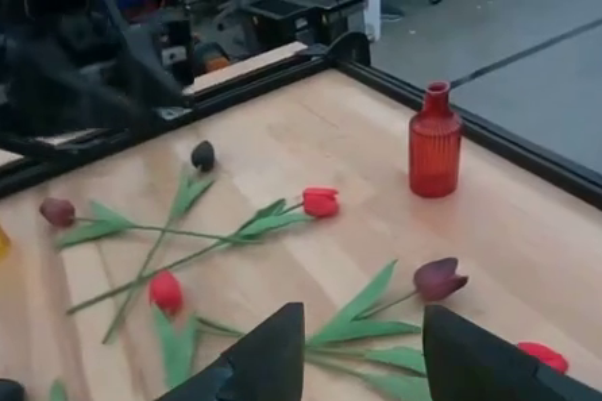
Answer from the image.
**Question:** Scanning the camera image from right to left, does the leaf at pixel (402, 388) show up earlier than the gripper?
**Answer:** yes

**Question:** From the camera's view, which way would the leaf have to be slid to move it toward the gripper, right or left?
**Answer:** left

